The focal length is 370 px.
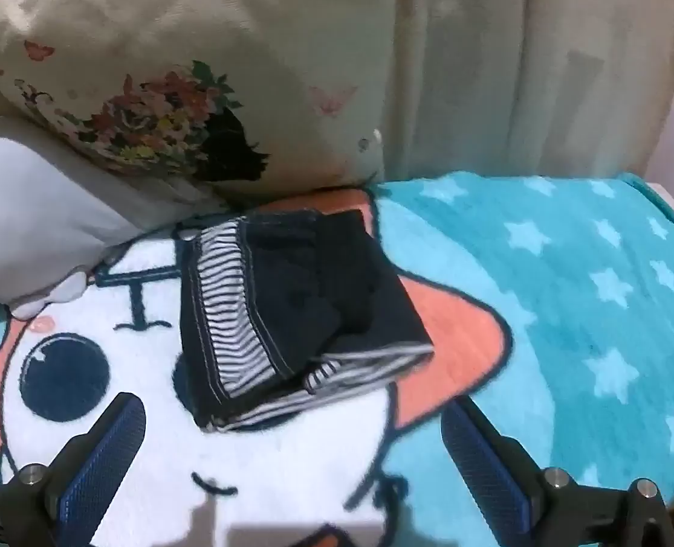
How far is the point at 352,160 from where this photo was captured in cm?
36.4

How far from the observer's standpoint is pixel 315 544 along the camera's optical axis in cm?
18.0

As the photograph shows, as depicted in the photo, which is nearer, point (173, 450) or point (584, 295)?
point (173, 450)

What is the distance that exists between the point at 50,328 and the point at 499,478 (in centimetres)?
37.8

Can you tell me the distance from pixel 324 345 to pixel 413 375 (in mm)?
78

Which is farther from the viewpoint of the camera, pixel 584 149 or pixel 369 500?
pixel 584 149

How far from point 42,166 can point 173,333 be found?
19.8 cm

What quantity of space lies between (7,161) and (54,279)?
5.19 inches

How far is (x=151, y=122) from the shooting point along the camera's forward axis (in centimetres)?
25.0

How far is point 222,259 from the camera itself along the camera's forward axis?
0.905ft

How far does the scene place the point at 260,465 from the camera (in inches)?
8.43

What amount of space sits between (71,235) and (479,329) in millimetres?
374

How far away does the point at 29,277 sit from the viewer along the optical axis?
27.3 cm

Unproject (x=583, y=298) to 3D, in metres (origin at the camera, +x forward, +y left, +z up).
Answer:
(0.312, -0.247, -0.022)

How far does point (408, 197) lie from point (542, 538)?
1.209ft

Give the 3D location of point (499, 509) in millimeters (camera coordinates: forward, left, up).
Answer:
(70, -41, -55)

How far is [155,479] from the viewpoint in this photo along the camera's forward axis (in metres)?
0.201

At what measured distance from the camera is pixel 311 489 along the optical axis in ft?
0.670

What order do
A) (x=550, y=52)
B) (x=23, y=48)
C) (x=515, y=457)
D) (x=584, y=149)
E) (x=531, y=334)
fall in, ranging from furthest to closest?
1. (x=584, y=149)
2. (x=550, y=52)
3. (x=531, y=334)
4. (x=23, y=48)
5. (x=515, y=457)

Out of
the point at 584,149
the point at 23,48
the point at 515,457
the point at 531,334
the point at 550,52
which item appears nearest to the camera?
the point at 515,457

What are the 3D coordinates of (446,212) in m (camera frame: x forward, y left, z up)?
(0.381, -0.117, 0.065)

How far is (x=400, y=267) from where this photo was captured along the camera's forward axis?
33.1cm

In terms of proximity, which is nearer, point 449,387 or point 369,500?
point 369,500
